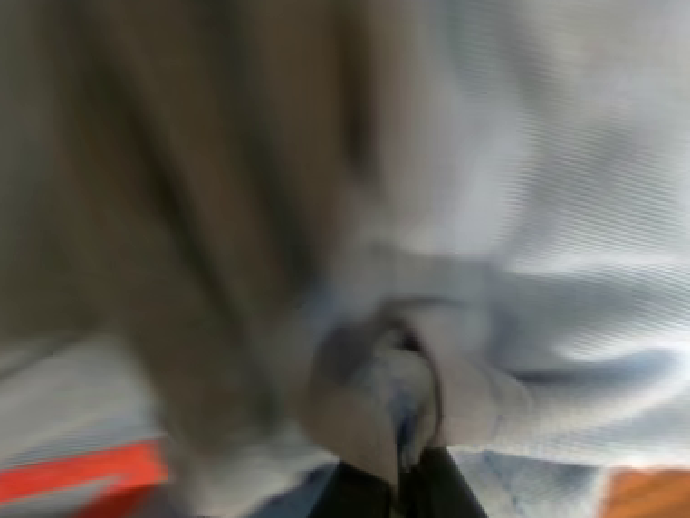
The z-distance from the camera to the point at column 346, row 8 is 73 millimeters.
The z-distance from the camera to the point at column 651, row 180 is 86 millimeters.
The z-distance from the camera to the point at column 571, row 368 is 103 millimeters.
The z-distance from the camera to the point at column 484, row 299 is 98 millimeters.
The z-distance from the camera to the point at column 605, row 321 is 99 millimeters.
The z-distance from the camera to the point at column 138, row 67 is 77 millimeters.
